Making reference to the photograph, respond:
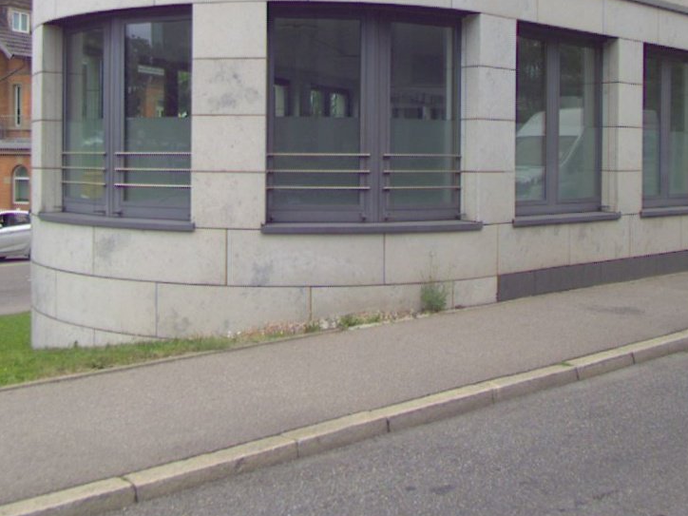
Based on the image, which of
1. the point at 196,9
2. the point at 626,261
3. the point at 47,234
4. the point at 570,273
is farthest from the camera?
the point at 626,261

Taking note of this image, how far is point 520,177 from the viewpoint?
400 inches

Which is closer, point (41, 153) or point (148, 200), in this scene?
point (148, 200)

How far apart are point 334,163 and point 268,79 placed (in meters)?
1.03

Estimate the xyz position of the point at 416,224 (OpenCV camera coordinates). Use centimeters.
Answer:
(66, -31, 886)

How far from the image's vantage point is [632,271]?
11539 millimetres

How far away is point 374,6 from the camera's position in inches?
344

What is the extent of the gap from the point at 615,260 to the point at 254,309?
4.72m

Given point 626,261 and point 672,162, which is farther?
point 672,162

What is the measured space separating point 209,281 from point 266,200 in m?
0.89

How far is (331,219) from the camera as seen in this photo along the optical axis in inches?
342

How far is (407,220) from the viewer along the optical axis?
347 inches

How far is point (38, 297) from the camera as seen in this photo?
10070 millimetres

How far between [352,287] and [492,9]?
2.99 metres

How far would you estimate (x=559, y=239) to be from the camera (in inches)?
409

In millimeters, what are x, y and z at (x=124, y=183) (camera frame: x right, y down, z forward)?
(-2160, -696, 9105)

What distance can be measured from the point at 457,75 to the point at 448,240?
62.8 inches

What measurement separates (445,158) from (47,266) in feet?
14.0

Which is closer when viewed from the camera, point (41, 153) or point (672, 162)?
point (41, 153)

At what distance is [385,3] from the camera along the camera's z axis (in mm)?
8734

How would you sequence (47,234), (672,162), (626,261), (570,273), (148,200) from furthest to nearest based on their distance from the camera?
(672,162), (626,261), (570,273), (47,234), (148,200)

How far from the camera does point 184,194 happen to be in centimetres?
884

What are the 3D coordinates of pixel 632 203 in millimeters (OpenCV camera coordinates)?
(3359, -632, 11522)
